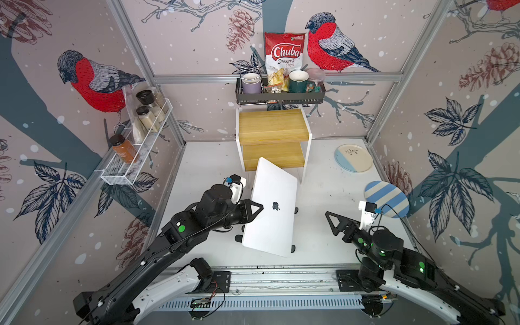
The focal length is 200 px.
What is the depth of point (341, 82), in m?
1.017
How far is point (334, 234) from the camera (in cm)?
60.5
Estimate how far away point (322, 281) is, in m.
0.753
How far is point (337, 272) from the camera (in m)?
0.761
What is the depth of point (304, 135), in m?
0.796
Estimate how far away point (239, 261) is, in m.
0.805
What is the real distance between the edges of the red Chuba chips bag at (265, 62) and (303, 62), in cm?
16.9
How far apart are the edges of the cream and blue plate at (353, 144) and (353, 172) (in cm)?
20.0
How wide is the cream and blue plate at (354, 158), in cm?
21.5
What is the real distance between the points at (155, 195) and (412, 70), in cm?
137.4
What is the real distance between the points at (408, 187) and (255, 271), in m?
0.810
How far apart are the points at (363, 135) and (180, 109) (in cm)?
112.9
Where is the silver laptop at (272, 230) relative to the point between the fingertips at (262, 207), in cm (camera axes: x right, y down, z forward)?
3.7, 8.5, 2.8
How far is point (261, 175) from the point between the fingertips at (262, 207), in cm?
11.0
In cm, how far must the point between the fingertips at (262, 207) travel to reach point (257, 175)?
11.0
